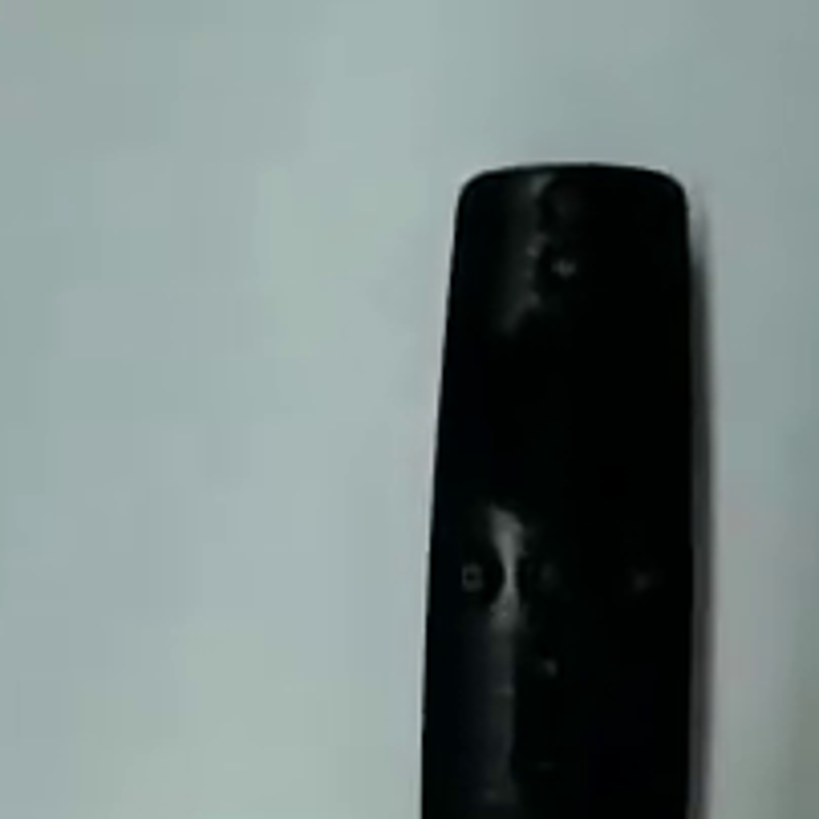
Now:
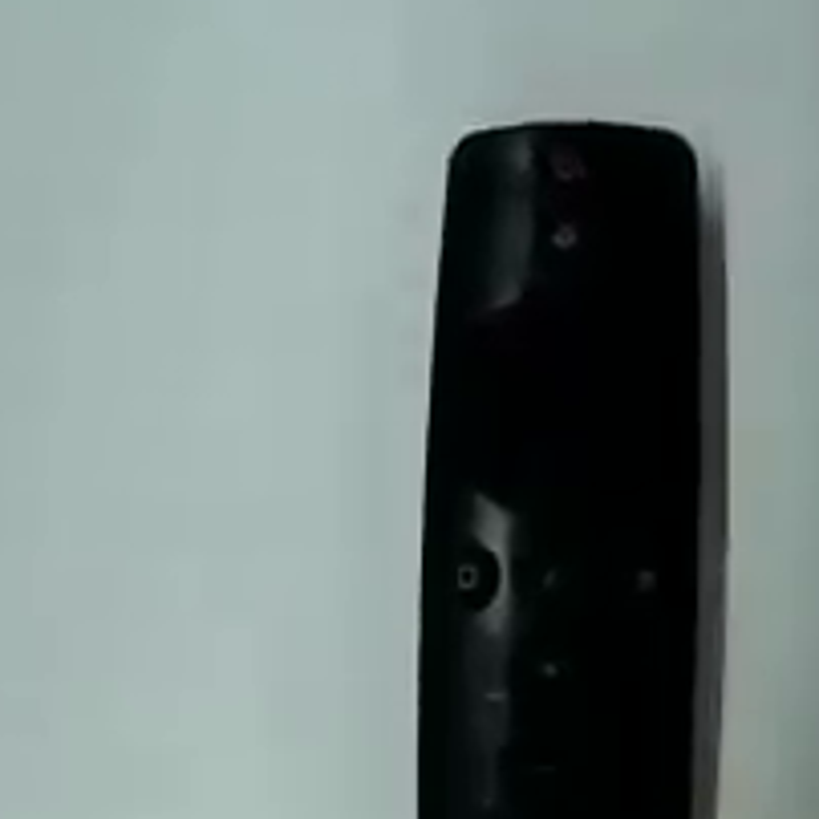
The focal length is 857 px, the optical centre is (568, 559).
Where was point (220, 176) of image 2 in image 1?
out of view
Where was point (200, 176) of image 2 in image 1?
out of view
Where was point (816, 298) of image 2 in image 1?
out of view
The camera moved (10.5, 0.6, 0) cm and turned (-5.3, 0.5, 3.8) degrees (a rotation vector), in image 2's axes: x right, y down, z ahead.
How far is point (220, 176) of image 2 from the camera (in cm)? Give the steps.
In image 1: out of view, so can't triangulate
Depth by eye ≈ 12.9 cm
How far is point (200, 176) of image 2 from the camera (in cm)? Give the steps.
In image 1: out of view, so can't triangulate
Depth by eye ≈ 12.9 cm
